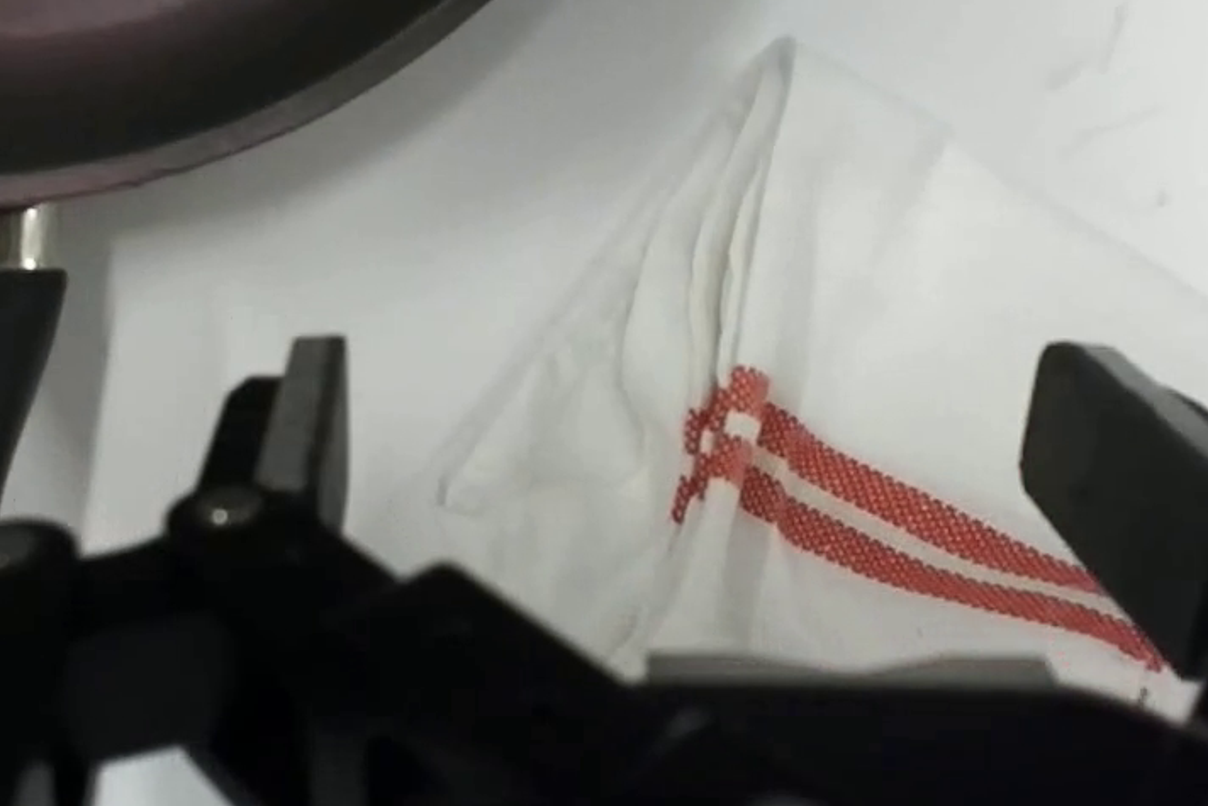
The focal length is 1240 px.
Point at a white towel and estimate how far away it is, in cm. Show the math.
Pixel: (723, 481)
Endpoints: (579, 289), (1156, 658)
Apparent size = √((1156 − 579)² + (658 − 289)²) = 685 px
True size ≈ 16.3 cm
Distance from the camera = focal length × true size ÷ apparent size = 1240 × 16.3 ÷ 685 = 29.5 cm
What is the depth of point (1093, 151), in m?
0.305
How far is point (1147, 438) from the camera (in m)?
0.136
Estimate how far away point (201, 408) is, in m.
0.298
